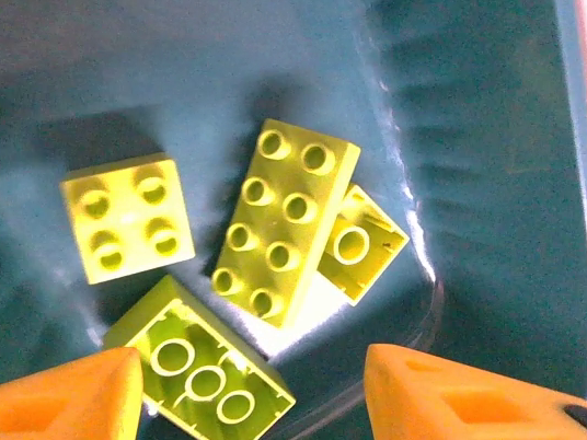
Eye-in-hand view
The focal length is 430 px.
- A vertical partition drawn in the image halfway between the square brick near (124,216) and the long brick near (286,222) splits the picture in two. Which part holds the long brick near (286,222): right or left? Format: JSON
- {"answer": "right"}
- Taking the top-left corner as the origin, which would have the maximum y pixel coordinate, the long brick near (286,222) or the upside-down brick near (204,384)? Format: JSON
- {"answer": "the upside-down brick"}
- To have a horizontal scan of the image reach the square brick near (124,216) before the long brick near (286,222), should it begin at the right or left edge? Format: JSON
- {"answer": "left"}
- If a waterline drawn on the image rose steadily from its bottom edge, which of the square brick near (124,216) or the upside-down brick near (204,384) would it reach first? Format: JSON
- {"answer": "the upside-down brick"}
